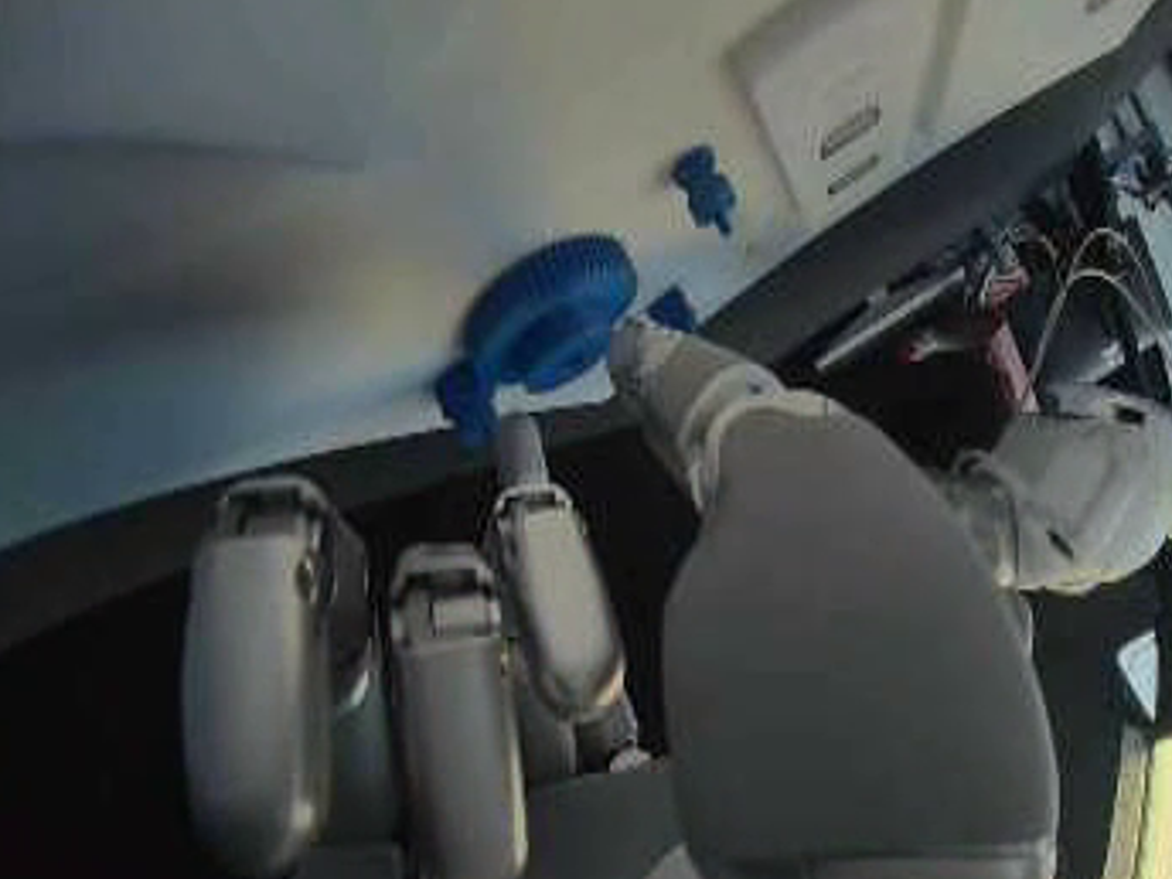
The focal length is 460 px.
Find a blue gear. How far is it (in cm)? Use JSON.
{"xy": [553, 311], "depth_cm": 13.5}
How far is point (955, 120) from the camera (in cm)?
15.0
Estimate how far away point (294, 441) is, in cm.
12.5
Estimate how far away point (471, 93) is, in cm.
6.4
